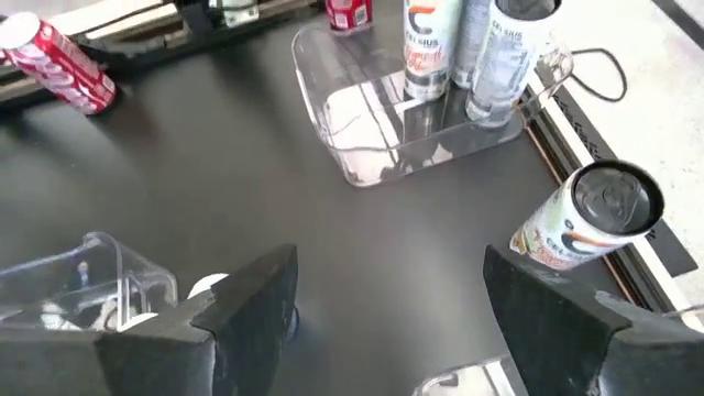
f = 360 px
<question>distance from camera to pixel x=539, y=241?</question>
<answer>about 29.8 centimeters</answer>
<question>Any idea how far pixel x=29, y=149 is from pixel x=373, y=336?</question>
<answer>about 55.8 centimeters</answer>
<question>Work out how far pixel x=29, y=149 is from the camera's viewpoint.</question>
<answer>about 51.6 centimeters</answer>
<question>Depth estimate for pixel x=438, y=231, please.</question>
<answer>about 39.7 centimeters</answer>
